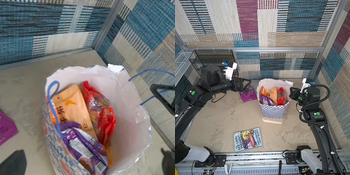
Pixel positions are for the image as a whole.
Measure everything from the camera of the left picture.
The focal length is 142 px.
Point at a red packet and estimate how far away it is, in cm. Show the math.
Position in the image: (102, 114)
Edges: (90, 115), (113, 108)
Span in the image = √((113 - 90)² + (115 - 108)²) = 24 px
Real span ≈ 7.7 cm
Distance = focal length × real span / span in the image = 142 × 7.7 / 24 = 45.6 cm
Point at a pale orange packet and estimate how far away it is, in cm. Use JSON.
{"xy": [71, 109], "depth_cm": 44.5}
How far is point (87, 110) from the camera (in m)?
0.453
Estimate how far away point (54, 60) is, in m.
0.728
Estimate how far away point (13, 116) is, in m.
0.498
